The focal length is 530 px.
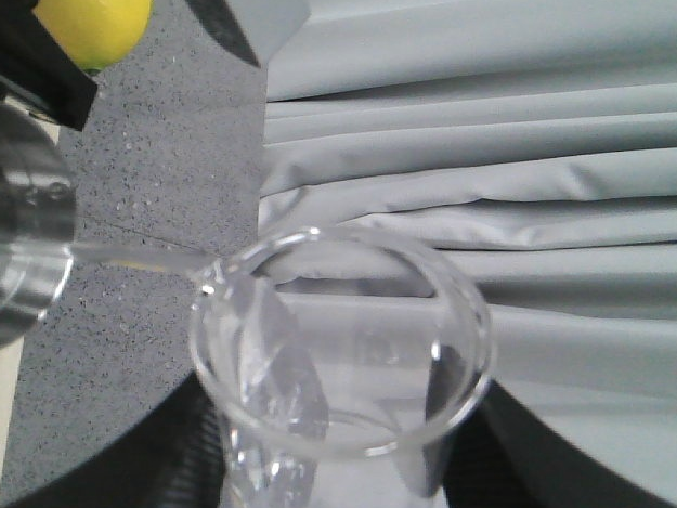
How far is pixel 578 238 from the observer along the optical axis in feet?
1.703

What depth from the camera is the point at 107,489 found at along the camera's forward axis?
67 mm

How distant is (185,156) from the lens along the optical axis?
1.524 ft

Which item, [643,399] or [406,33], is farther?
[406,33]

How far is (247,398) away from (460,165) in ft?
1.676

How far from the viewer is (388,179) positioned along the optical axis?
0.589 metres

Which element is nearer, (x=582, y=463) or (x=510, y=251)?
(x=582, y=463)

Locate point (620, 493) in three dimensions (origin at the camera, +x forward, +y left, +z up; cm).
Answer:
(6.6, -3.5, -2.9)

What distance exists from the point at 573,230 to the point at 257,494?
0.494 m

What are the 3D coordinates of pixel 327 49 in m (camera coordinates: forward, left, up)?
(0.630, 0.013, 0.244)

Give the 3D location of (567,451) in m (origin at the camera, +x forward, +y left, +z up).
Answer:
(0.076, -0.032, -0.028)

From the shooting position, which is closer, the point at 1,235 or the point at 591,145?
the point at 1,235

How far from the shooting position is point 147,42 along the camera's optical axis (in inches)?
16.05

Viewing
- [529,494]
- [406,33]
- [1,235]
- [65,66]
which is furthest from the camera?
[406,33]

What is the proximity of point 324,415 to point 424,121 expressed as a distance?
1.675 ft

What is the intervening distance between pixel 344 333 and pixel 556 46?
559 millimetres

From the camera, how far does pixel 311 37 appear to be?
2.098ft

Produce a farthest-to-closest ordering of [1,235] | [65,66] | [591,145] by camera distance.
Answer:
[591,145] → [65,66] → [1,235]

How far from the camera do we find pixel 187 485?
80 millimetres

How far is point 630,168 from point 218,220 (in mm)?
406

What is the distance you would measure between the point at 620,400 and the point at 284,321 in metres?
0.538

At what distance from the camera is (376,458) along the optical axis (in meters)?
0.092

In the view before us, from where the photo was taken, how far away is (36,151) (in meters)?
0.107
